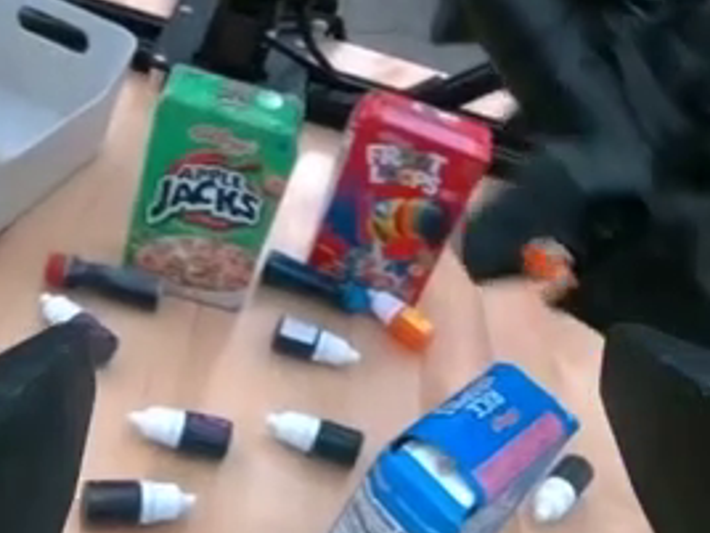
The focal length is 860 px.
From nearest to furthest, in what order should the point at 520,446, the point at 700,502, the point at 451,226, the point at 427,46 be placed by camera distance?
the point at 700,502 < the point at 520,446 < the point at 451,226 < the point at 427,46

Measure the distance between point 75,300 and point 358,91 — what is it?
0.354 m

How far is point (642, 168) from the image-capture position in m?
0.257

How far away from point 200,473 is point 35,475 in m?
0.330

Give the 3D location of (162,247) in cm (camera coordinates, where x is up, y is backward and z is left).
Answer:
(1.0, -47.2, 10.8)

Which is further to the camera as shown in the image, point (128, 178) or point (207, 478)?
point (128, 178)

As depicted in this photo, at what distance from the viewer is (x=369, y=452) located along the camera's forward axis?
0.452 meters

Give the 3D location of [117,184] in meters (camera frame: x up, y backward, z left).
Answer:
(0.054, -0.555, 0.158)

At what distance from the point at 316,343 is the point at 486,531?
6.97 inches

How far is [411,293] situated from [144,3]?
42.4 centimetres

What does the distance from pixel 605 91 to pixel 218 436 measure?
0.231 metres

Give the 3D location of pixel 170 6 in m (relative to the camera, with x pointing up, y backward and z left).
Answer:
(0.247, -0.792, 0.176)

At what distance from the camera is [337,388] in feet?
1.575

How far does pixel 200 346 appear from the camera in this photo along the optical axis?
46.9 centimetres

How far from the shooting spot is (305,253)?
0.569 meters

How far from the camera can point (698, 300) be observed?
269 millimetres

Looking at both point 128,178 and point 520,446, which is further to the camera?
point 128,178

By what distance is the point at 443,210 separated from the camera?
50.5 cm

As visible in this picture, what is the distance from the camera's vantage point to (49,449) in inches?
3.51

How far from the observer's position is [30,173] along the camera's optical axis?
473 mm

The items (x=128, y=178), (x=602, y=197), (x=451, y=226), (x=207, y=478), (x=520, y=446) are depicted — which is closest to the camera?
(x=602, y=197)

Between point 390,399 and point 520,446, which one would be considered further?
point 390,399

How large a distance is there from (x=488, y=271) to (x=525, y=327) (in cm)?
33.0
